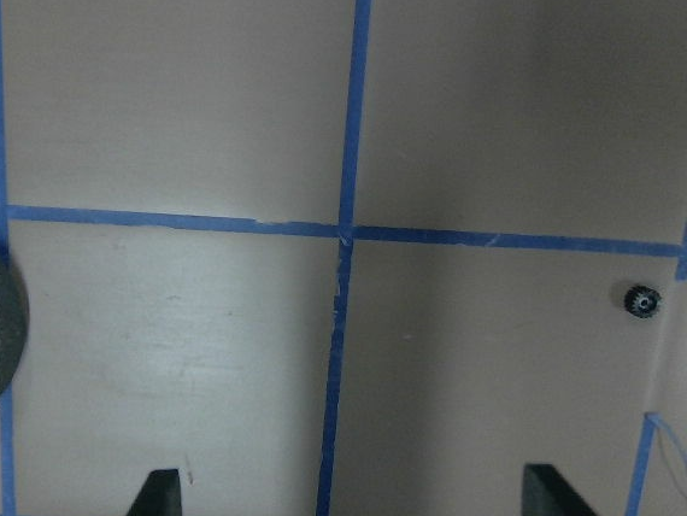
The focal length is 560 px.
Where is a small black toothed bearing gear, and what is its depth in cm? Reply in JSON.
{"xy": [643, 299], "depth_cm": 39.3}
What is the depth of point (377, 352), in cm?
40.6
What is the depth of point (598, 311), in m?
0.401
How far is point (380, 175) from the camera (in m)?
0.380
